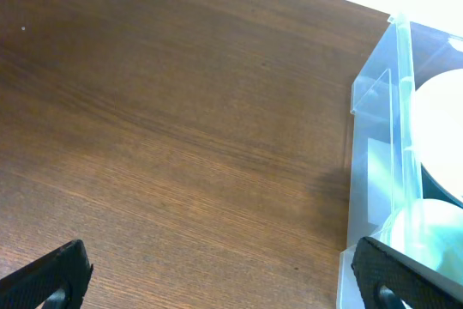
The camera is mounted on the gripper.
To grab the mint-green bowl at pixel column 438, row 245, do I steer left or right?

right

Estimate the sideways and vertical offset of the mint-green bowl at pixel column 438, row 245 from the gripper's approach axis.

right 244 mm, down 157 mm

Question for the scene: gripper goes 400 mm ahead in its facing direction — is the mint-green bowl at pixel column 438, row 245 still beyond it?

nope

